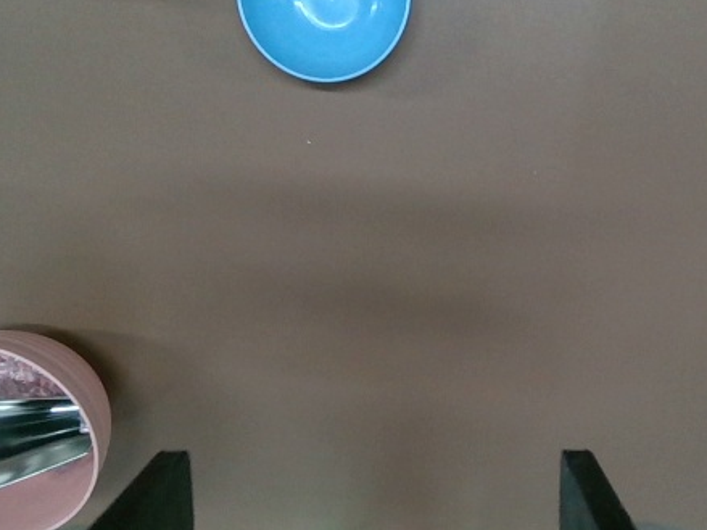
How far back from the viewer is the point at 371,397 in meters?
0.64

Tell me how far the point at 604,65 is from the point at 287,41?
10.73 inches

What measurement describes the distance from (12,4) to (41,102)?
83 mm

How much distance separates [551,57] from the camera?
1.696ft

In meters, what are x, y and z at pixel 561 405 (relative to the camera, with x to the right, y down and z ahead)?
(0.211, 0.142, 0.623)

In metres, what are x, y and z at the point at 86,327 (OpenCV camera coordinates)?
(-0.258, 0.060, 0.640)

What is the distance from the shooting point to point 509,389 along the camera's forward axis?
623 millimetres

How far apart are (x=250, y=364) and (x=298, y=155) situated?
8.52 inches

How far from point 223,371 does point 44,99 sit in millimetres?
299

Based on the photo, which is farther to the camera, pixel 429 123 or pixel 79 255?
pixel 79 255

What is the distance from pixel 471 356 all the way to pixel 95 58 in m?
0.44

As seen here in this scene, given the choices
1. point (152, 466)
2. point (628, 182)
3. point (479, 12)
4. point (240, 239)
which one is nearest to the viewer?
point (152, 466)

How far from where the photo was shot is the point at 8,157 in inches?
23.24

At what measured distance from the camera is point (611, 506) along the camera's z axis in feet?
0.39

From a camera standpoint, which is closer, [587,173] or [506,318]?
[587,173]

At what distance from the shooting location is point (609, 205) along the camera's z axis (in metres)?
0.55

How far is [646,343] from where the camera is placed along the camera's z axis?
1.950 ft

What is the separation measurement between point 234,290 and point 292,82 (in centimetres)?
20.4

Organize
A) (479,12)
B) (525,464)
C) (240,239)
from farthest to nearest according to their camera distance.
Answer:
(525,464), (240,239), (479,12)

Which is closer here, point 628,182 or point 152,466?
point 152,466

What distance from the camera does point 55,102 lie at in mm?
570

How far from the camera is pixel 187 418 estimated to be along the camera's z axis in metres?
0.66

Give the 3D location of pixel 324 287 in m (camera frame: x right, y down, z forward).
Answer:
(-0.026, 0.021, 0.604)
